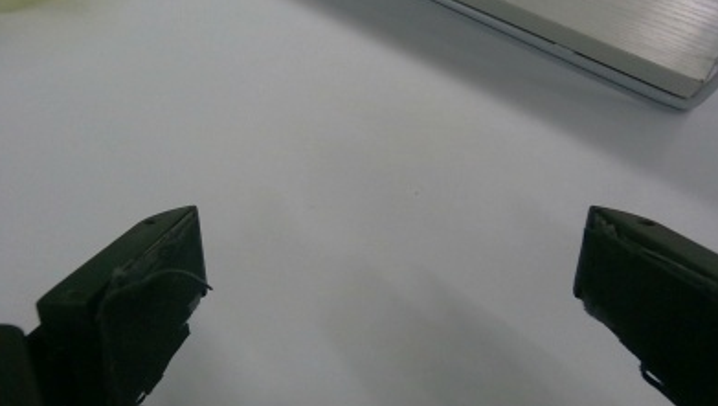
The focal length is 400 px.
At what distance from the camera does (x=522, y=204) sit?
155 mm

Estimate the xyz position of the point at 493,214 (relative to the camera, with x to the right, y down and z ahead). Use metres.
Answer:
(0.051, 0.004, 0.153)

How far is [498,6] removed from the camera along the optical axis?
0.196m

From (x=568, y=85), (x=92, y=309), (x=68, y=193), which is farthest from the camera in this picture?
(x=568, y=85)

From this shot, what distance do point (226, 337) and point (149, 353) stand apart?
0.218 ft

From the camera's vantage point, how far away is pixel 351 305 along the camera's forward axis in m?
0.137

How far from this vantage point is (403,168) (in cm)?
16.5

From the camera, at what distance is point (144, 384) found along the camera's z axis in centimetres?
6.7

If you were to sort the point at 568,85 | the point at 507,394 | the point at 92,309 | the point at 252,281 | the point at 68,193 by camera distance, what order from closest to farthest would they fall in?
1. the point at 92,309
2. the point at 507,394
3. the point at 252,281
4. the point at 68,193
5. the point at 568,85

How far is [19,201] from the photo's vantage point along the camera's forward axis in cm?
16.2

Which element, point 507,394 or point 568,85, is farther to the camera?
point 568,85

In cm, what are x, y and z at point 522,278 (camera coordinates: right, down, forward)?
(5.7, 2.6, 14.0)

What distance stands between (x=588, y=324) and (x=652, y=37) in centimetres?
13.5

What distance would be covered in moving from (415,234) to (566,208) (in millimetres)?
59

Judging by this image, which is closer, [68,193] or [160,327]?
[160,327]

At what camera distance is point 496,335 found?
13.1cm

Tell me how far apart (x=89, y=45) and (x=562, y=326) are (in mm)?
260

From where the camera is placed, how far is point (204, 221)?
0.508 feet

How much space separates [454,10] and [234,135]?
0.440ft

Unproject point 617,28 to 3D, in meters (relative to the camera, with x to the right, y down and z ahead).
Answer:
(0.118, -0.080, 0.182)

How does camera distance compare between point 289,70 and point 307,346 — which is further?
point 289,70

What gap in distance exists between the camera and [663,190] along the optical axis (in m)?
0.157

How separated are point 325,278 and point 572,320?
0.274ft
